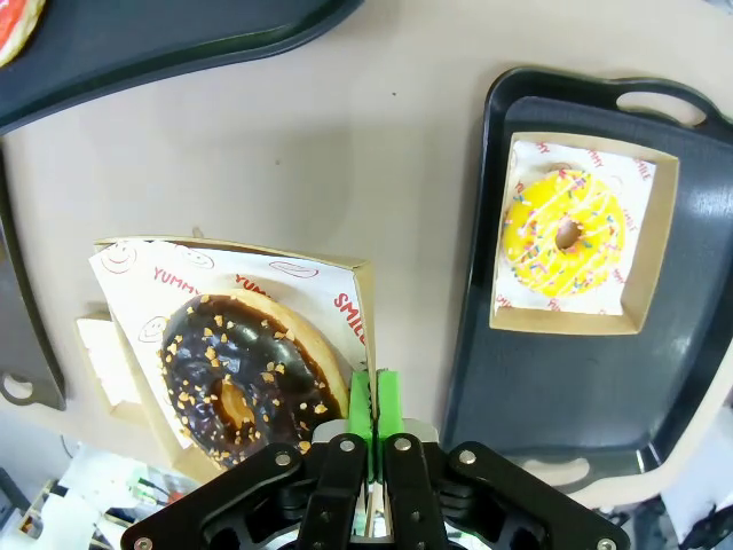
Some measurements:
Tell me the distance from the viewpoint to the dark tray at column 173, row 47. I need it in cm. approximately 26.3 centimeters
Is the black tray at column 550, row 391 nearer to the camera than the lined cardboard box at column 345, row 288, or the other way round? the lined cardboard box
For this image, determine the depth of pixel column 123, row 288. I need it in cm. approximately 16.8 centimeters
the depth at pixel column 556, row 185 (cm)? approximately 25.1 centimeters
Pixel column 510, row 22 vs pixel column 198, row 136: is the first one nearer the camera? yes
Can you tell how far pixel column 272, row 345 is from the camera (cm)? approximately 14.0 centimeters
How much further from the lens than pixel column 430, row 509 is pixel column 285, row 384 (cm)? approximately 6.4 centimeters
